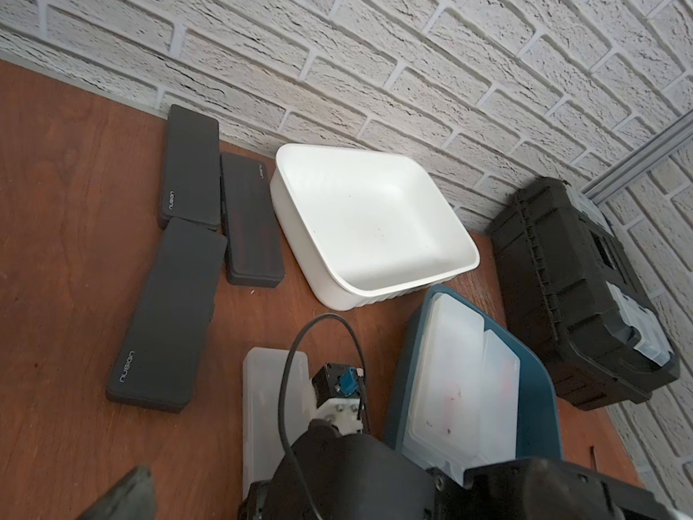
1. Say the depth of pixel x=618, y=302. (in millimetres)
Approximately 599 millimeters
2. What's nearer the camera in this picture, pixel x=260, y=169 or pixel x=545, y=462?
Pixel x=545, y=462
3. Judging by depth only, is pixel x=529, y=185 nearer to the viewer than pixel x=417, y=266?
No
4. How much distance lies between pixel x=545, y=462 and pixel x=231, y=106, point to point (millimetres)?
Approximately 587 millimeters
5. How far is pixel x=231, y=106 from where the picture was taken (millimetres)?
Approximately 594 millimeters
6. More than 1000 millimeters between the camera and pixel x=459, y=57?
No
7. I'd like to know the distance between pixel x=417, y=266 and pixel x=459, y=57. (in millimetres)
Approximately 319 millimeters
